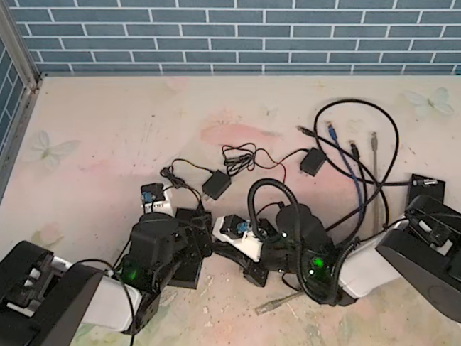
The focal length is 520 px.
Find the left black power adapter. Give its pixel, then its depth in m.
(219, 183), 1.030 m
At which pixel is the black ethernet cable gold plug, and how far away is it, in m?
(315, 136), 1.114 m
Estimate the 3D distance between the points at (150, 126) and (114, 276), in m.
0.445
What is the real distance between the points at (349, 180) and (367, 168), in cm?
4.4
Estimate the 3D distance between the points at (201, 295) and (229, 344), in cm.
9.8
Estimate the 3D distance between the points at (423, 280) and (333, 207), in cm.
46.7
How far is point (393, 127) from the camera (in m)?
1.074
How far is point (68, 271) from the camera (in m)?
0.512
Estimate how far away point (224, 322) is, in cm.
87.1
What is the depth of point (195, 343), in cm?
85.2
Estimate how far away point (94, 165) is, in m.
1.081
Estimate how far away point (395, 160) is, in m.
1.040
